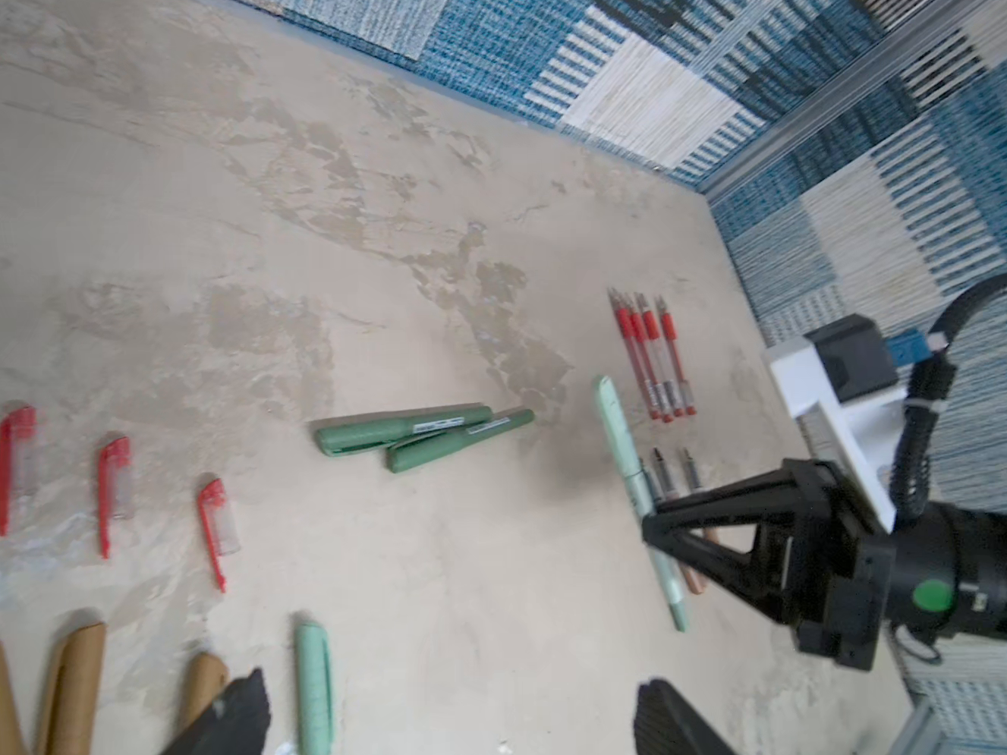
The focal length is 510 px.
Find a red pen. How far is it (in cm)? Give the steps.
Location: (668, 327)
Opposite edges: (660, 298), (691, 414)
Size in pixels = sqrt((691 - 660)^2 + (414 - 298)^2) = 120 px
Actual size ≈ 13.4 cm
Depth = focal length * actual size / size in pixels = 510 * 13.4 / 120 = 57.0 cm
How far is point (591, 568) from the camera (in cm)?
39.7
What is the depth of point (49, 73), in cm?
28.8
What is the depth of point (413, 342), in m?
0.370
